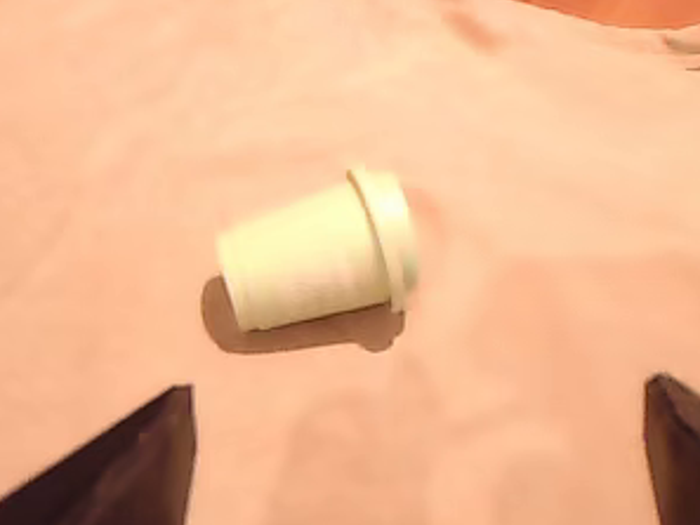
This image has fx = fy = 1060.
I want the one farther from the camera, the sage green capsule seen at <319, 262> or the spot at <361, 128>.
A. the sage green capsule seen at <319, 262>
B. the spot at <361, 128>
B.
I want the one farther from the camera, the spot at <123, 269> or the spot at <420, 20>.
A. the spot at <123, 269>
B. the spot at <420, 20>
B.
I want the one farther from the camera, the spot at <260, 410> or the spot at <284, 175>.
A. the spot at <284, 175>
B. the spot at <260, 410>
A.
How much distance lies between the sage green capsule seen at <319, 262> and the spot at <361, 128>, point to point?
A. 72 millimetres
B. 127 millimetres
A.
Camera-to-spot at <583, 191> range?
A. 170 millimetres
B. 287 millimetres
B.
